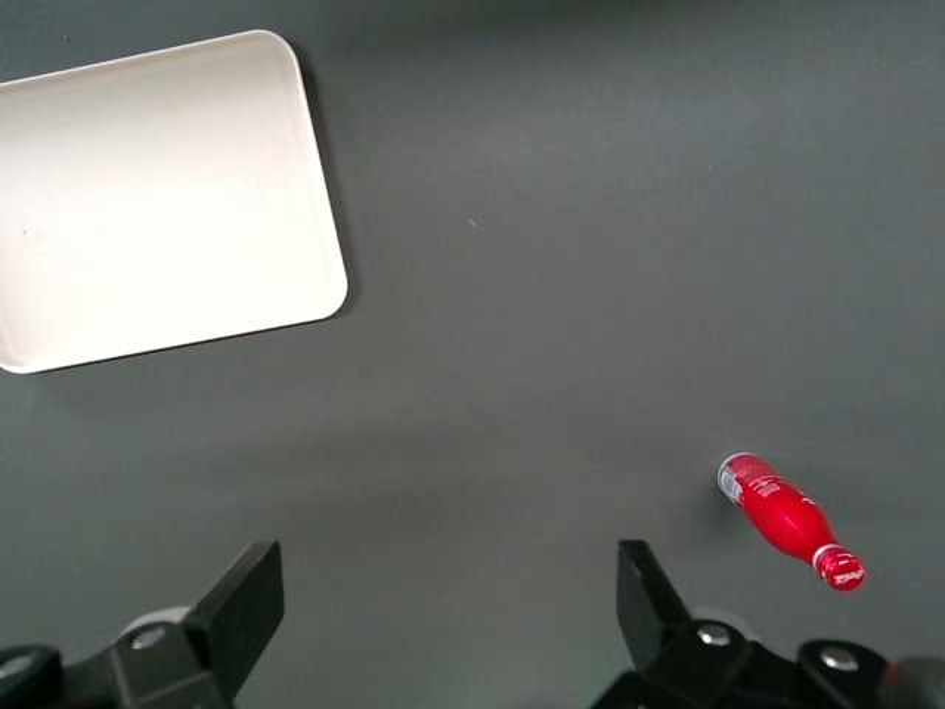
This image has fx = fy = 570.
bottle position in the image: (786, 520)
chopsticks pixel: No chopsticks in view
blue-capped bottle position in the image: No blue-capped bottle visible
